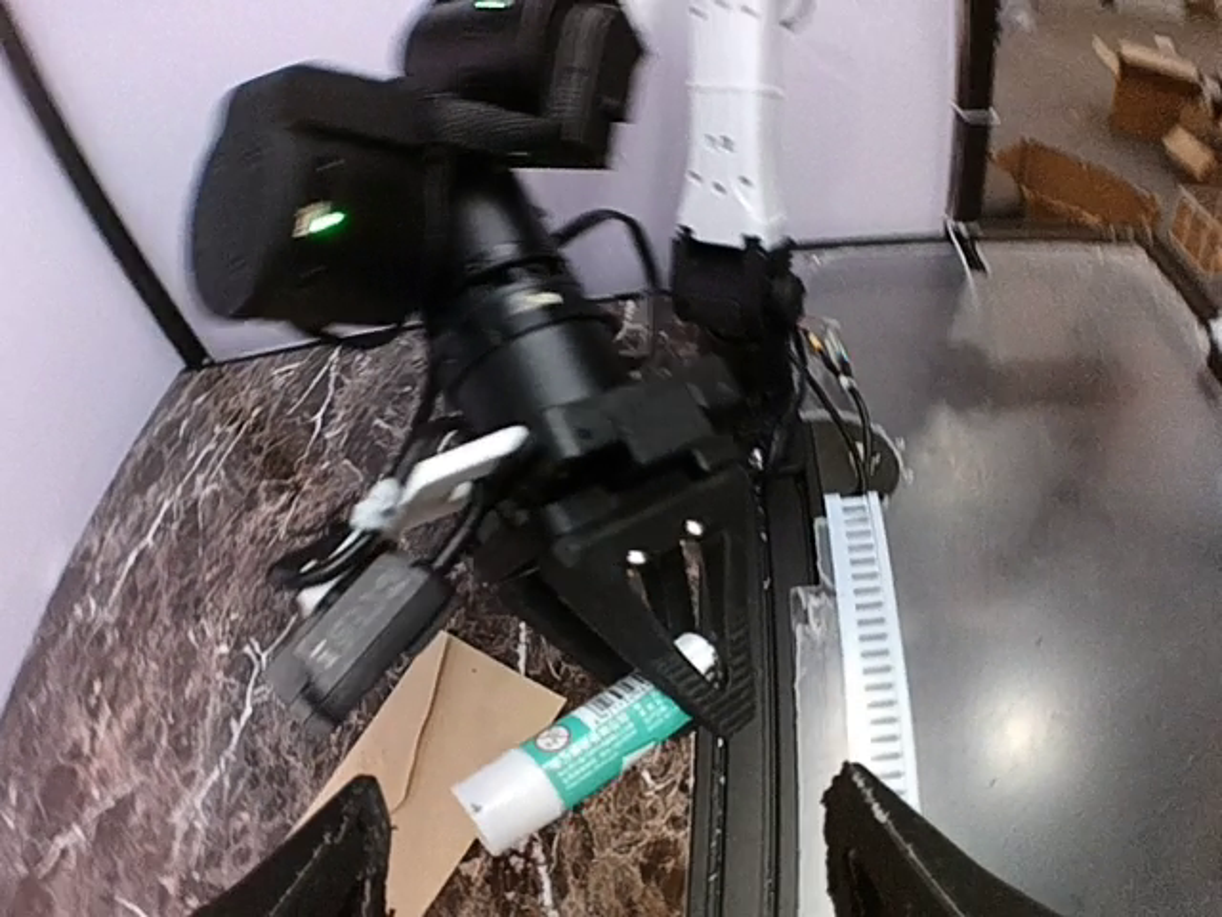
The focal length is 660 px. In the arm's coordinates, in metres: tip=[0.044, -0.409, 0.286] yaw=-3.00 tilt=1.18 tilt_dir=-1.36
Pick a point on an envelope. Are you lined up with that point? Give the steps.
Envelope: pixel (428, 736)
Spot straight below the gripper: (691, 912)
Error right in the picture: about -0.158 m
Error up in the picture: about 0.111 m
Picture right, in the arm's axes = (cos(yaw), sin(yaw)) = (cos(-3.00), sin(-3.00)) = (-0.990, -0.141)
Picture up, in the arm's axes = (-sin(yaw), cos(yaw)) = (0.141, -0.990)
Move = error right * picture right + error up * picture up = -0.158 * (-0.990, -0.141) + 0.111 * (0.141, -0.990) = (0.172, -0.088) m
Target = tip + move = (0.044, -0.409) + (0.172, -0.088) = (0.216, -0.497) m
Length of the move = sqrt(0.172^2 + (-0.088)^2) = 0.193 m
Lined up (within 0.02 m)? 0.193 >= 0.02, so no
